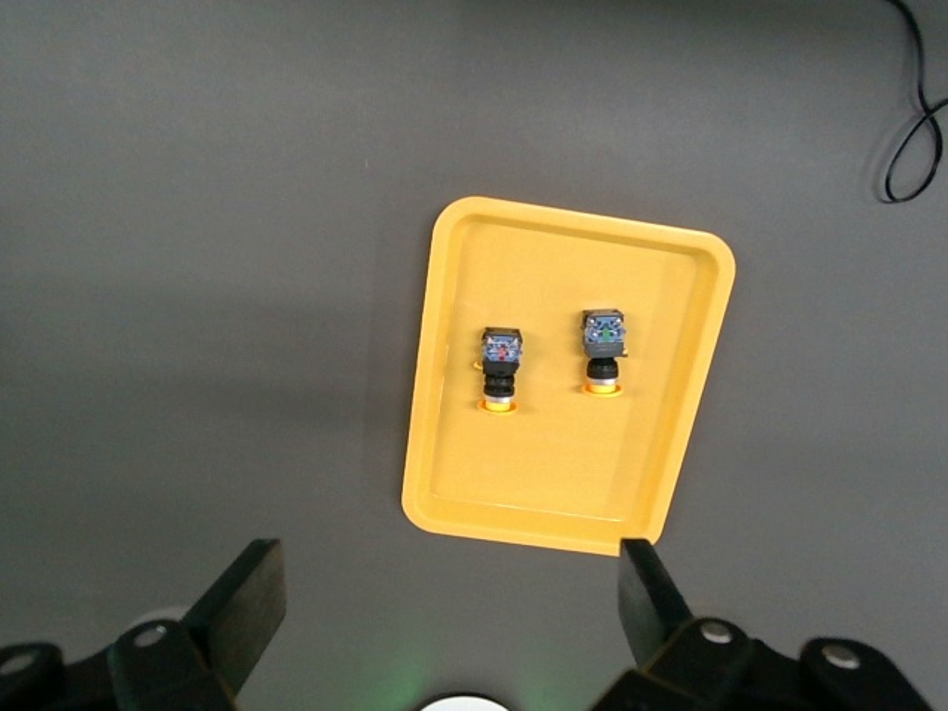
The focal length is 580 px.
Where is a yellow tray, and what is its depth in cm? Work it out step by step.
Pixel: (573, 473)
Endpoints: (539, 546), (589, 215)
Size in pixels = √((589 − 539)² + (546 − 215)²) = 335 px
True size ≈ 33.2 cm
Distance from the camera = focal length × true size / size in pixels = 580 × 33.2 / 335 = 57.5 cm
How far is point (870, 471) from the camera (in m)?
0.585
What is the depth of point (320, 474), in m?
0.593
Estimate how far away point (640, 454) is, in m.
0.581
